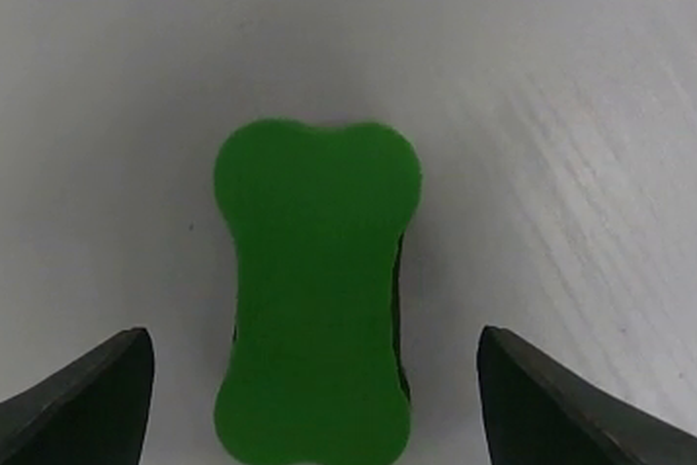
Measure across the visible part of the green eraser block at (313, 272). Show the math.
Actual size ≈ 6.9 cm
Endpoints: (306, 462), (320, 128)
Size in the image = sqrt((320 - 306)^2 + (462 - 128)^2) = 334 px
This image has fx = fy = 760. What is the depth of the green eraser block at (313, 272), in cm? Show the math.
Distance from the camera = focal length * actual size / size in the image = 760 * 6.9 / 334 = 15.7 cm
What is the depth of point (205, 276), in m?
0.173
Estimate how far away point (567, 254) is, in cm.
16.6
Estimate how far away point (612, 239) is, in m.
0.164
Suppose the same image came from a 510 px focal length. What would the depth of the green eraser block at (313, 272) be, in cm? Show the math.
Distance from the camera = focal length * actual size / size in the image = 510 * 6.9 / 334 = 10.5 cm
